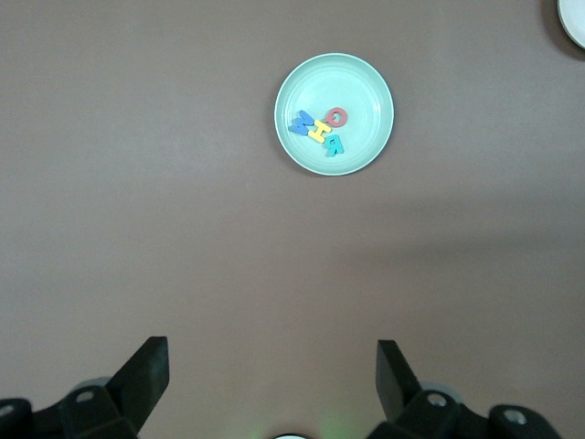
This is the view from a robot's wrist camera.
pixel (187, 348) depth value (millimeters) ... 692
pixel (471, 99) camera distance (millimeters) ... 609
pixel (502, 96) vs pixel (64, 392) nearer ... pixel (502, 96)
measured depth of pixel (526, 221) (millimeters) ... 644
